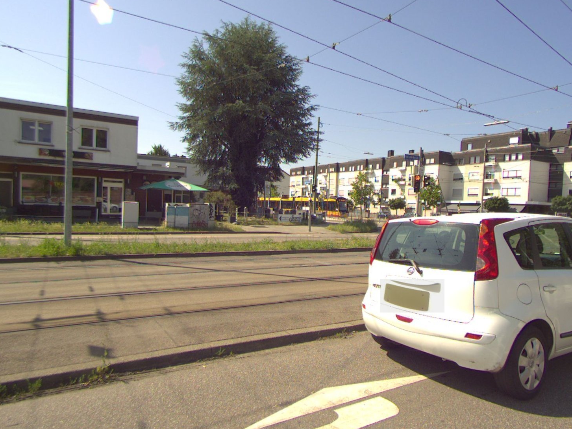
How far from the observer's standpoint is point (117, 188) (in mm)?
32108

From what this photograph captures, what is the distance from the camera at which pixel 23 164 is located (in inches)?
969

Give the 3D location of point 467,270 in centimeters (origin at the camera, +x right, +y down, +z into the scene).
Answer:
(152, 46, 332)

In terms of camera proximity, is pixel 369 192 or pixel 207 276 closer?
pixel 207 276

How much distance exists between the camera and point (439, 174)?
241ft

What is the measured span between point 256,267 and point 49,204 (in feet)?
73.0

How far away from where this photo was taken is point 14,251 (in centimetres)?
884

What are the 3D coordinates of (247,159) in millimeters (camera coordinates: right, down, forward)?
(-3839, -5079, 37635)

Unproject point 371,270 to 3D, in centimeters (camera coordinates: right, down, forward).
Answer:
(90, 57, 415)

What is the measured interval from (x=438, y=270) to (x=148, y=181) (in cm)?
2660

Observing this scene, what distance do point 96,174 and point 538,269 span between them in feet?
92.9

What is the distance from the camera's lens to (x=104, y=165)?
25179mm

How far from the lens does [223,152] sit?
37.0 metres

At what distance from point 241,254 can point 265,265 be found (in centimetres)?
199

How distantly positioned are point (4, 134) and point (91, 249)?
18.0 metres

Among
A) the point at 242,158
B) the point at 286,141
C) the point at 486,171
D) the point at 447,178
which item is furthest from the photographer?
the point at 447,178

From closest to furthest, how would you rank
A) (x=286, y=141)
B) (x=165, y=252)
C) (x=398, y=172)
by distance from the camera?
(x=165, y=252), (x=286, y=141), (x=398, y=172)

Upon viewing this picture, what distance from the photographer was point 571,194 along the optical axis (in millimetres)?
59009

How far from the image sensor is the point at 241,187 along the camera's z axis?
1501 inches

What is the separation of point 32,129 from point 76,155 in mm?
2792

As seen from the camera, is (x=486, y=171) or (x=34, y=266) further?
(x=486, y=171)

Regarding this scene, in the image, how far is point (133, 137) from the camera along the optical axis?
2630 centimetres

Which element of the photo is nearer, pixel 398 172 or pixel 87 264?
pixel 87 264
